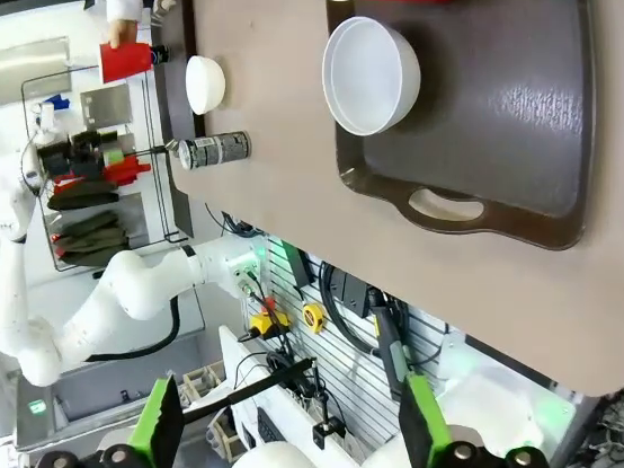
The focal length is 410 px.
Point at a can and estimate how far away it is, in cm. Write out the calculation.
Pixel: (225, 147)
Opposite edges: (180, 156), (250, 145)
Apparent span = √((250 − 180)² + (156 − 145)²) = 71 px
Actual span ≈ 12.2 cm
Depth = focal length × actual span ÷ apparent span = 410 × 12.2 ÷ 71 = 70.5 cm
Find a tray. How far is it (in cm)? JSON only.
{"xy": [496, 134], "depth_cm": 29.6}
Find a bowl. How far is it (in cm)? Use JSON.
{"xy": [371, 67], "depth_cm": 37.2}
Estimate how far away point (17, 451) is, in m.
3.114
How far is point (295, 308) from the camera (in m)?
1.029
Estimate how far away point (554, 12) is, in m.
0.208
